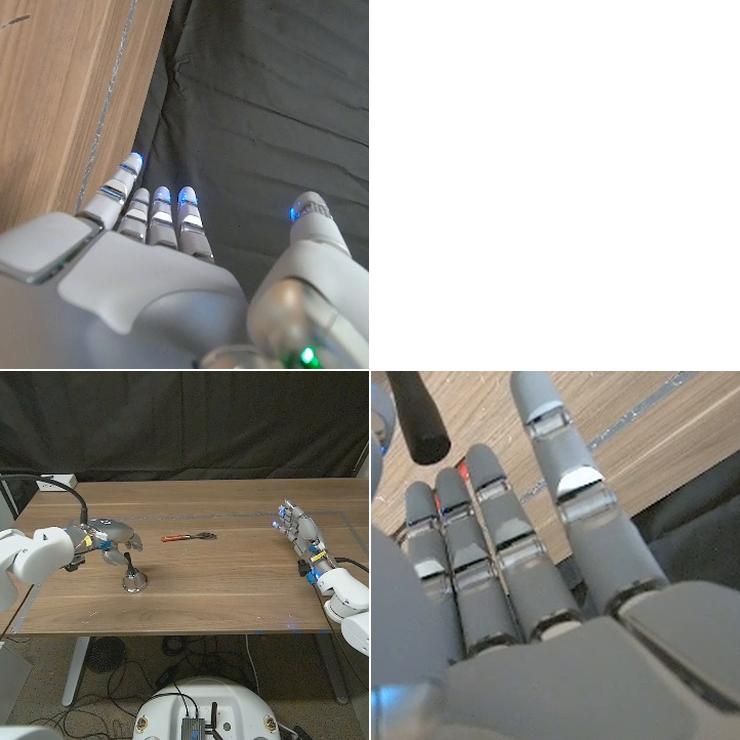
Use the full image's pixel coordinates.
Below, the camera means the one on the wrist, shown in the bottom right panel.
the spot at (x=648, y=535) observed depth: 691 millimetres
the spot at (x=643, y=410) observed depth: 439 millimetres
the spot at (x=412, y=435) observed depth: 130 millimetres
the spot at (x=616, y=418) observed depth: 426 millimetres
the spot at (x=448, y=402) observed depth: 290 millimetres
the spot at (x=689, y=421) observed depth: 508 millimetres
